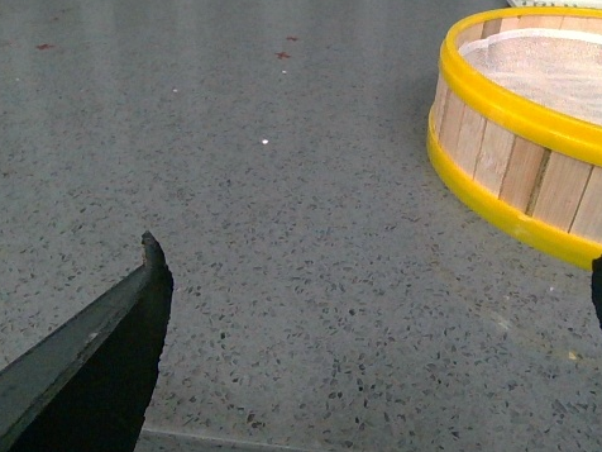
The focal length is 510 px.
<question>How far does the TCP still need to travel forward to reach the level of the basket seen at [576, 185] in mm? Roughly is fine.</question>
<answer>109 millimetres.</answer>
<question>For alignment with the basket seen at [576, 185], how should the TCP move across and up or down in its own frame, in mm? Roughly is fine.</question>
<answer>98 millimetres to the right, 47 millimetres down.</answer>
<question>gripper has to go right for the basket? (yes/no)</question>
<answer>Yes.</answer>
